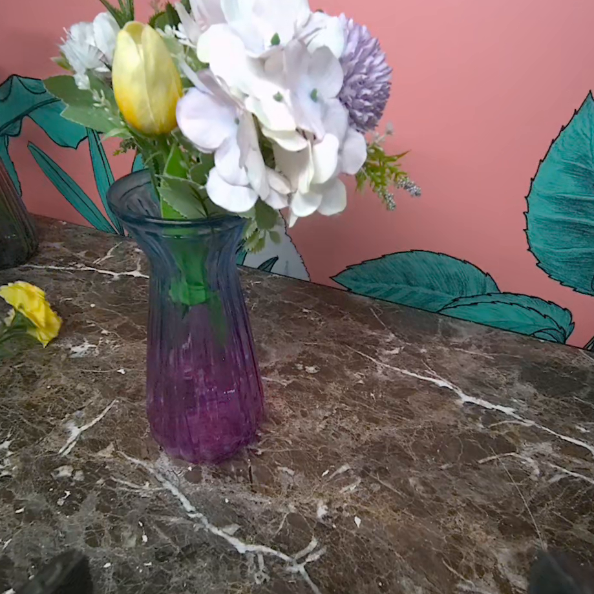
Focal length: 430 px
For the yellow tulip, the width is 0.031 m.
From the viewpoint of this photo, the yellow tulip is 0.202 m away.
